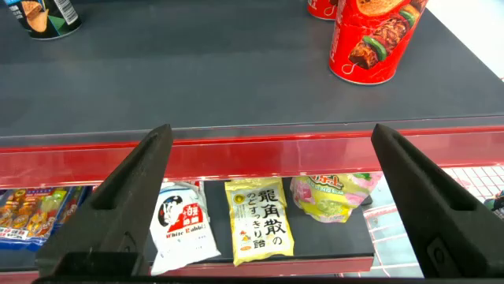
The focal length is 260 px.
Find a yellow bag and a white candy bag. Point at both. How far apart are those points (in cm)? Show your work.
Yellow bag: at (263, 240), depth ≈ 51.4 cm
White candy bag: at (181, 232), depth ≈ 50.5 cm
Offset in the image plane ≈ 16.2 cm
Depth offset = 51.4 - 50.5 = 0.9 cm
Straight-line distance = √(offset in the image plane² + depth offset²) = √(16.2² + 0.9²) = 16.2 cm
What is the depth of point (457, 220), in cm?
7.2
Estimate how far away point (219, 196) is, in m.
0.595
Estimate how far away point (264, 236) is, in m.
0.518
